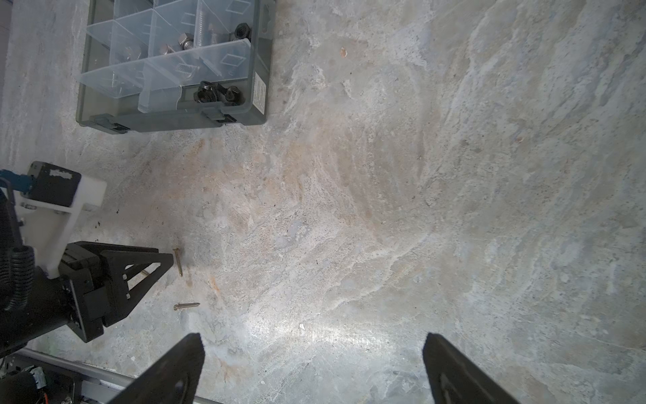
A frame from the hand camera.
Do we move right or left to line up with the white sticker at pixel (259, 85)?
Left.

Does the brass screw at pixel (176, 250) appear on the right-hand side relative to the gripper?
No.

Which way, up or down in its own camera frame, should the end effector shift to point directly at the white sticker at pixel (259, 85)?
Up.

Tell me the along-axis distance from the gripper's tips to the brass screw at pixel (176, 250).
About 0.21 m.

